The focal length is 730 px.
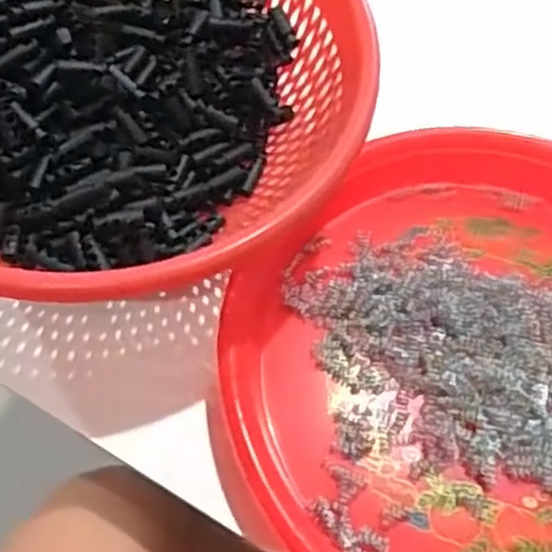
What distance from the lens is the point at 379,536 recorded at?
0.322 meters

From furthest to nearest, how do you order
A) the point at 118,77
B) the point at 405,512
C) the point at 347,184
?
the point at 347,184 > the point at 118,77 > the point at 405,512

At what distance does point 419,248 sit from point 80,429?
0.193 metres

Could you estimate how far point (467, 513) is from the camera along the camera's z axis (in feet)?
1.087

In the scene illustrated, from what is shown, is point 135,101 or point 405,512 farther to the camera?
point 135,101

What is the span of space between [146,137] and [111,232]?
0.207 ft

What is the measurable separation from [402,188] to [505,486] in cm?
16.0

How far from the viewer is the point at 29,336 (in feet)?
1.162

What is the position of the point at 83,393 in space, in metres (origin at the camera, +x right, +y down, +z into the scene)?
(-0.093, 0.057, 0.348)

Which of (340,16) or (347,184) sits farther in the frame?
(347,184)

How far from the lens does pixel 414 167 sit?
406 mm

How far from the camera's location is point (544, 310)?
1.212 ft

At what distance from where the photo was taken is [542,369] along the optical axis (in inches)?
13.96

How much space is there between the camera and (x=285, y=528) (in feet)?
1.007

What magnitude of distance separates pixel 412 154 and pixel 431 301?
8.9 cm

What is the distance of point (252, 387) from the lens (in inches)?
13.29

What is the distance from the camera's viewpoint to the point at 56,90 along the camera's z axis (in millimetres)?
355

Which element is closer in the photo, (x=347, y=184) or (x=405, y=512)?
(x=405, y=512)

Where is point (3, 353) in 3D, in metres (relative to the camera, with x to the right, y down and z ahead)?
(-0.133, 0.038, 0.348)

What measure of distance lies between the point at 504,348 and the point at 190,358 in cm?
15.0

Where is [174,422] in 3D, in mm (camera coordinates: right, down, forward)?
(-48, 69, 345)

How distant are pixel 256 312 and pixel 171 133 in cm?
10.8

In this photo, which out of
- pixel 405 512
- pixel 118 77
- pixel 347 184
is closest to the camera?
pixel 405 512
